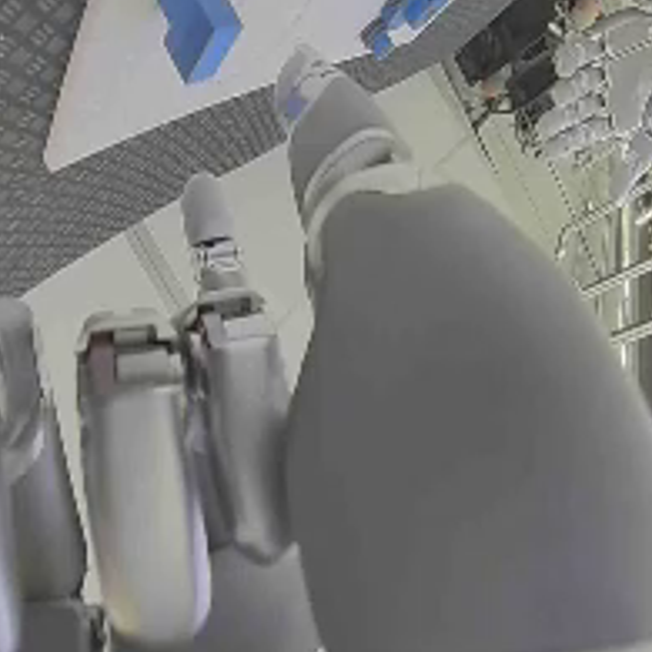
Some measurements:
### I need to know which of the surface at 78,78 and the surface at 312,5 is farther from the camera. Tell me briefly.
The surface at 312,5, I'd say.

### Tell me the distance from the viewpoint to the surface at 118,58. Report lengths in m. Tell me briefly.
The surface at 118,58 sits about 0.134 m away.

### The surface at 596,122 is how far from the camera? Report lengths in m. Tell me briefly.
It's about 0.335 m away.

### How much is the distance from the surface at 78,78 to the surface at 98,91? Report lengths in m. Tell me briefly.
Around 0.014 m, point to point.

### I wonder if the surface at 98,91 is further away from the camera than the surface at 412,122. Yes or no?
no

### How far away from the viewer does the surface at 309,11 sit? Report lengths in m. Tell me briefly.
Maybe 0.192 m.

